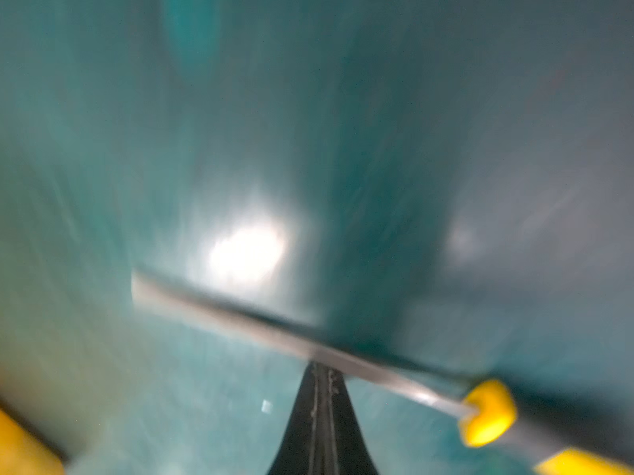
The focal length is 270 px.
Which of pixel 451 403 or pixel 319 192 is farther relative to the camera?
pixel 451 403

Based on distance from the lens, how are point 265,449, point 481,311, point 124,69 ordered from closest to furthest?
1. point 124,69
2. point 481,311
3. point 265,449

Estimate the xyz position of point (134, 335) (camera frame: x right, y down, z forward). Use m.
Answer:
(-0.070, 0.035, 0.100)

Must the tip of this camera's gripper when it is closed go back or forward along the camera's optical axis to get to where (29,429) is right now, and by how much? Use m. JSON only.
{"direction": "forward", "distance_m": 0.053}

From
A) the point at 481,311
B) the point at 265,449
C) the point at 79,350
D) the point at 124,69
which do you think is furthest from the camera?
the point at 265,449

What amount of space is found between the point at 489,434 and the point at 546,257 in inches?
2.24

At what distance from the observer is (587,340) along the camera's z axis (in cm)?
8.1

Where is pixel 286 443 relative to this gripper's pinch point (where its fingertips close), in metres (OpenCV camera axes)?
(-0.005, -0.002, -0.029)

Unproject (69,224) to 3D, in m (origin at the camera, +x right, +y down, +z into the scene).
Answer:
(-0.077, -0.004, 0.080)

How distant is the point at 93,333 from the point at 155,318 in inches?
1.22

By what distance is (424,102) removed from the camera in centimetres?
5.7

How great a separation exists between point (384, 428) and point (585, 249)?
0.09m

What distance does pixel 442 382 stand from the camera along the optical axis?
94mm

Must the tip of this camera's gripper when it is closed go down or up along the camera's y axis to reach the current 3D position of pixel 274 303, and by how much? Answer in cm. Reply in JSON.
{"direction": "up", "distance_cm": 3.0}

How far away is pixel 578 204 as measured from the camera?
6.4cm

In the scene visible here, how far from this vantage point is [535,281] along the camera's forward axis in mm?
74

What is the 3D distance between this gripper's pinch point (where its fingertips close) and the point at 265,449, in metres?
0.06

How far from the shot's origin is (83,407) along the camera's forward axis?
12.9 cm

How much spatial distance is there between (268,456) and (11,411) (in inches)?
5.60

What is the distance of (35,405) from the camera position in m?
0.13

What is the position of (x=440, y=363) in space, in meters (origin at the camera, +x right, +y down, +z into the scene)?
(0.041, 0.039, 0.090)

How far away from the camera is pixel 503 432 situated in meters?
0.09

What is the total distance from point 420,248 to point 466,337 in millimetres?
34

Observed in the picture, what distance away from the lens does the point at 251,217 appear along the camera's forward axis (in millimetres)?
73

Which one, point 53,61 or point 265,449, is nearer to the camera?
point 53,61
